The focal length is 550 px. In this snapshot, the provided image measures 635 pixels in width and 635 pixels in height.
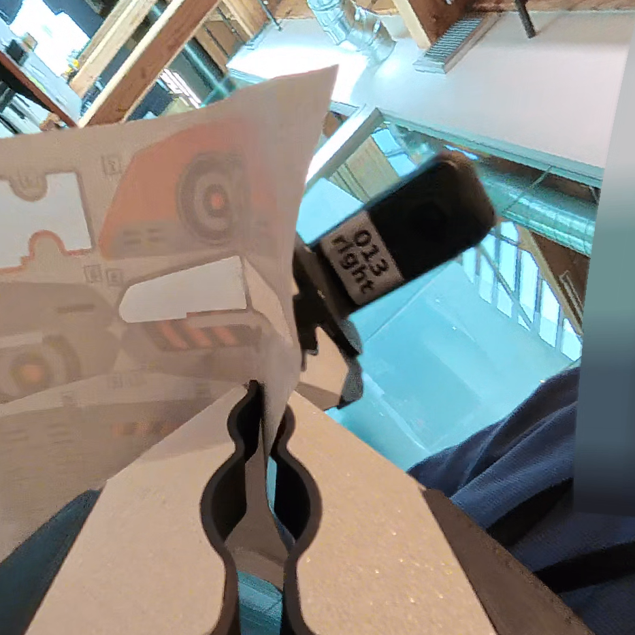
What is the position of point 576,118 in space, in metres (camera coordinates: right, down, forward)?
(1.109, -0.802, 2.809)

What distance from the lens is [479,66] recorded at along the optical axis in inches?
145.98

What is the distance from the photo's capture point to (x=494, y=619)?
2.66 inches

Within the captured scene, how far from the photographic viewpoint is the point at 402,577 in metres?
0.073

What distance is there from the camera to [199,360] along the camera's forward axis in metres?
0.126

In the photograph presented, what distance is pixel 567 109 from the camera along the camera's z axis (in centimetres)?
290.3

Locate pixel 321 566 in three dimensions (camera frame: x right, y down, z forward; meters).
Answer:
(0.001, 0.037, 0.074)

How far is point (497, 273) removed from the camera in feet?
12.092

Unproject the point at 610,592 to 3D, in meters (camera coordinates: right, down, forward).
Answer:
(0.121, 0.116, 0.221)

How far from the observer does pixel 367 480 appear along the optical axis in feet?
0.311

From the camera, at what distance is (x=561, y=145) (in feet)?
9.072

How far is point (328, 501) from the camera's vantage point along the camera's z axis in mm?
88
